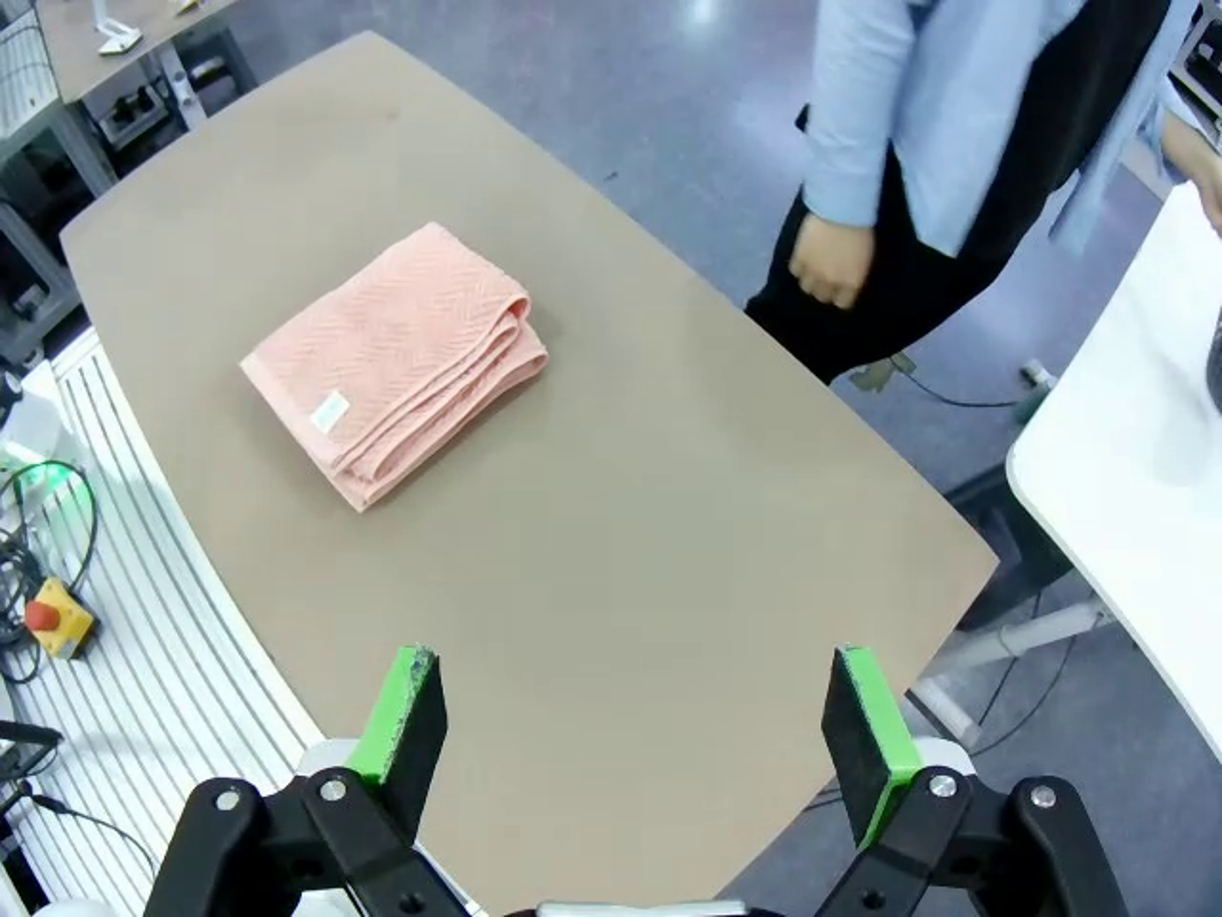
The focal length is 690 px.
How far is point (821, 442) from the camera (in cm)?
68.6
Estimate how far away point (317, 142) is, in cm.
82.1
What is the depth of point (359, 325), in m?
0.645
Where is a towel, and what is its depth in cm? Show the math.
Pixel: (392, 356)
Opposite edges: (295, 441), (505, 274)
Size in the image = √((505 − 295)² + (441 − 274)²) = 268 px
Actual size ≈ 25.7 cm
Distance = focal length × actual size / size in the image = 690 × 25.7 / 268 = 66.2 cm
